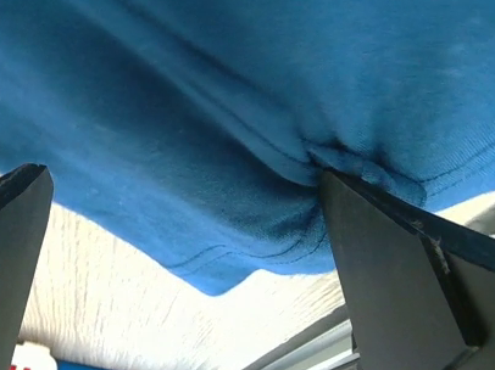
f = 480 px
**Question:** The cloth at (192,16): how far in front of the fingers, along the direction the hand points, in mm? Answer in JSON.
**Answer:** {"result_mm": 9}

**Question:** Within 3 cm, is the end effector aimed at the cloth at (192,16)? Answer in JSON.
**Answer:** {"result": false}

